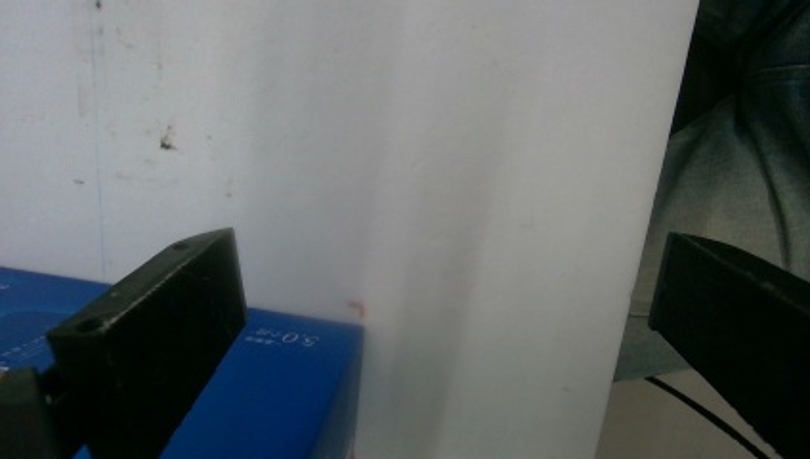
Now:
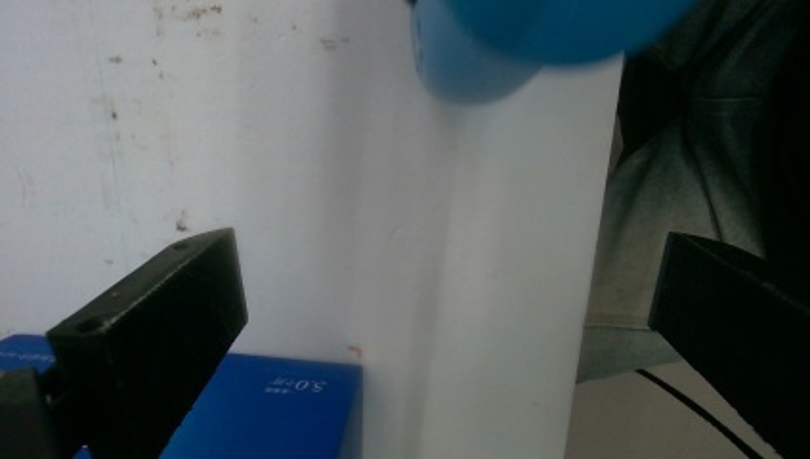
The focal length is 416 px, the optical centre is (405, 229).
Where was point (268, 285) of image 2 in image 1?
[261, 222]
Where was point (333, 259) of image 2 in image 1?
[340, 193]
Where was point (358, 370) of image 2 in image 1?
[359, 330]
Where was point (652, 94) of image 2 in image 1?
[700, 71]
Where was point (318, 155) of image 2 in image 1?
[332, 66]
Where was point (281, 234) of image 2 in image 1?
[282, 159]
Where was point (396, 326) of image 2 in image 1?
[408, 280]
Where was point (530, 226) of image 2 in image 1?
[577, 167]
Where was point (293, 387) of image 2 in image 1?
[279, 338]
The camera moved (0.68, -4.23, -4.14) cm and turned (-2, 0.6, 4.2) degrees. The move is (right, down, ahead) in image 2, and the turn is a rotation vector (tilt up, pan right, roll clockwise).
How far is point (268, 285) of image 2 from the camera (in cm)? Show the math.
Match in image 1: (261, 222)
Lens distortion: small
Without the rotation = (261, 222) rotated by (2, -0.6, -4.2) degrees = (255, 218)
Disparity in y = 218 − 285 = -67 px
Pixels from centre = 218 − 229 = -11 px
Depth = (focal length × move down − pixels from centre × move ahead) / disparity = (416 × (-4.23) − (-11) × (-4.14)) / (-67) = (-1759.68 − 45.54) / (-67) = -1805.22 / (-67) = 26.9 cm
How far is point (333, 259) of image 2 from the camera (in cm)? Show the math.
Match in image 1: (340, 193)
Lens distortion: small
Without the rotation = (340, 193) rotated by (2, -0.6, -4.2) degrees = (332, 183)
Disparity in y = 183 − 259 = -76 px
Pixels from centre = 183 − 229 = -46 px
Depth = (focal length × move down − pixels from centre × move ahead) / disparity = (416 × (-4.23) − (-46) × (-4.14)) / (-76) = (-1759.68 − 190.44) / (-76) = -1950.12 / (-76) = 25.7 cm
